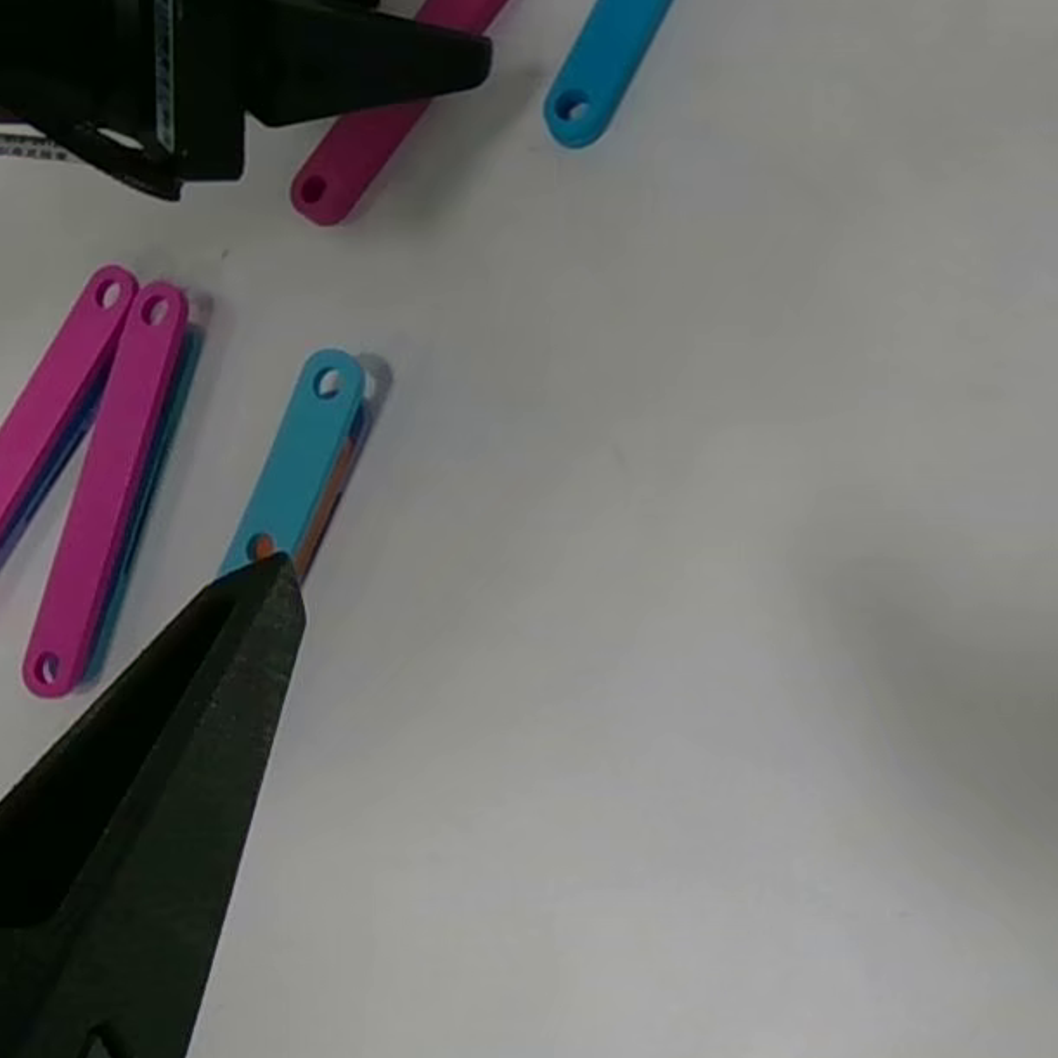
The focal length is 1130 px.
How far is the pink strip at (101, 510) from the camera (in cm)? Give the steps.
True span ≈ 13.0 cm
Opposite edges: (46, 697), (169, 284)
Span in the image = √((169 − 46)² + (697 − 284)²) = 431 px
Distance = focal length × true span ÷ span in the image = 1130 × 13.0 ÷ 431 = 34.1 cm
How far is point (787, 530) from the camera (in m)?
0.282
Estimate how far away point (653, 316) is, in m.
0.303
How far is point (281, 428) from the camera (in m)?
0.317
